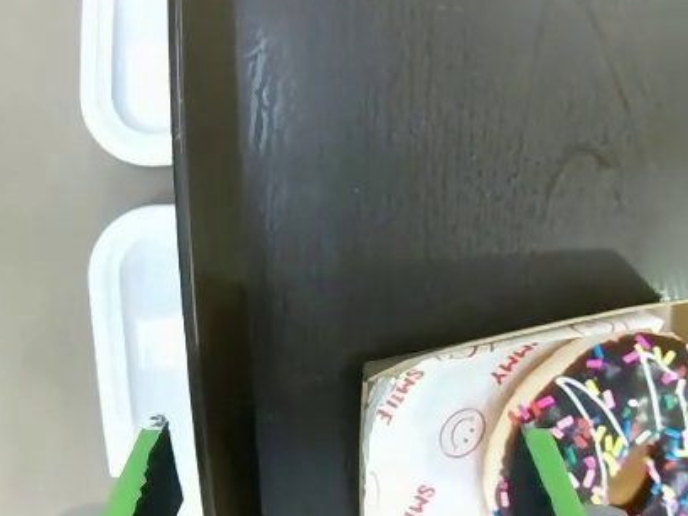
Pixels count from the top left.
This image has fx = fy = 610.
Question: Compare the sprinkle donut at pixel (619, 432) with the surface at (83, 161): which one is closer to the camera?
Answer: the sprinkle donut at pixel (619, 432)

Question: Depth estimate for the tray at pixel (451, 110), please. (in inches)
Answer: roughly 6.8 in

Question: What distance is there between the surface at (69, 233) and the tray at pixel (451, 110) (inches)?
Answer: roughly 11.4 in

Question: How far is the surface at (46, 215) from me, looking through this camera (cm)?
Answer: roughly 36.7 cm

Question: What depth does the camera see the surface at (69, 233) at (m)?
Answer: roughly 0.372 m

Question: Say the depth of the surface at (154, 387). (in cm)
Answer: roughly 39.1 cm

